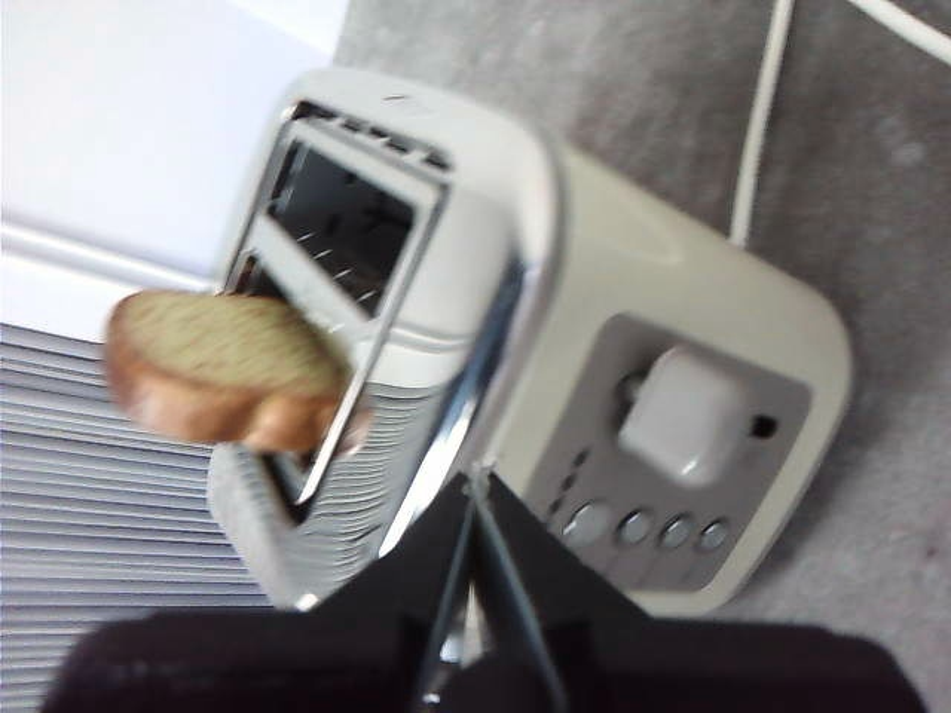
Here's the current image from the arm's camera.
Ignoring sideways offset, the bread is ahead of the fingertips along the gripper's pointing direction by 8.9 centimeters.
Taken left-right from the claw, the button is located 4.8 centimeters right.
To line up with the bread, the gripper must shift left.
